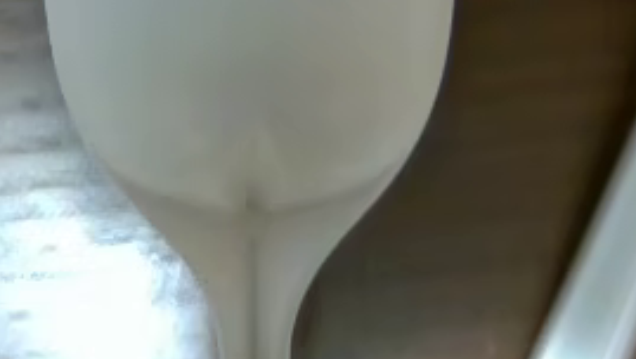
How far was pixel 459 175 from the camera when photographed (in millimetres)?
98

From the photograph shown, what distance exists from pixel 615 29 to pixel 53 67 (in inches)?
2.55

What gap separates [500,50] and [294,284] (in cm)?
3.7

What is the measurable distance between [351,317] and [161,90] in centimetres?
4.2

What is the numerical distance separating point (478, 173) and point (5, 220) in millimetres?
61

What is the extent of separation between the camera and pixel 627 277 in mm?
107

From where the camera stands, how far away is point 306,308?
10.5cm

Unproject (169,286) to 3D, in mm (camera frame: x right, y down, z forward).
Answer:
(-20, 15, 102)

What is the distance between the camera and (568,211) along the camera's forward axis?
10.2cm

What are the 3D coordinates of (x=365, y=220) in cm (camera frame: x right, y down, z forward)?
(0.6, 0.5, 10.0)

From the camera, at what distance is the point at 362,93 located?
0.292 feet

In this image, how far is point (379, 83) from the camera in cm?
8.9

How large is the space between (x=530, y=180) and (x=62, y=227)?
0.060 meters

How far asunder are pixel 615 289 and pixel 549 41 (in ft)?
0.121

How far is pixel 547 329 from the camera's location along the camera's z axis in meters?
0.109

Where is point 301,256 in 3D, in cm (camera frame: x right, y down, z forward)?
(-0.2, 1.0, 9.7)

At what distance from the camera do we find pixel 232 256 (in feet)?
0.312

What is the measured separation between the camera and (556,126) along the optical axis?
0.317 feet
